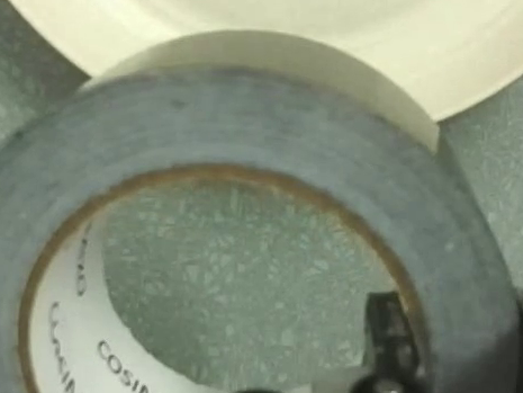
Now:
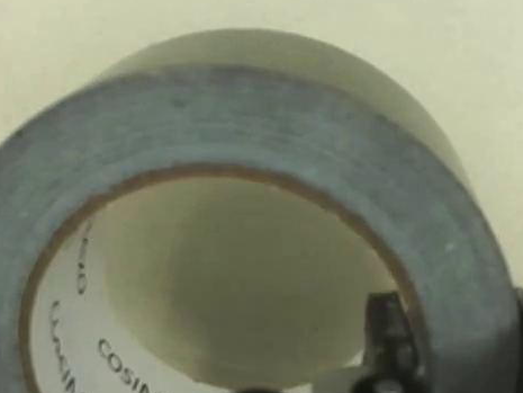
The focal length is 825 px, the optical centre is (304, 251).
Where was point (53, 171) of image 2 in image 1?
moved
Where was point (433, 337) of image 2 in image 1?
moved
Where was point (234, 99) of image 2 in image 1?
moved
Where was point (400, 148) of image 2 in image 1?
moved
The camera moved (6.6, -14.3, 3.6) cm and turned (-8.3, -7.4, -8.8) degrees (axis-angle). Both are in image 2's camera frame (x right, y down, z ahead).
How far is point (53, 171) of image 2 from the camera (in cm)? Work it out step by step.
Same point in image 1: it moved, so can't triangulate
Estimated depth ≈ 14.6 cm
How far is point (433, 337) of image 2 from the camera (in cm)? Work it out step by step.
Same point in image 1: it moved, so can't triangulate
Estimated depth ≈ 15.4 cm
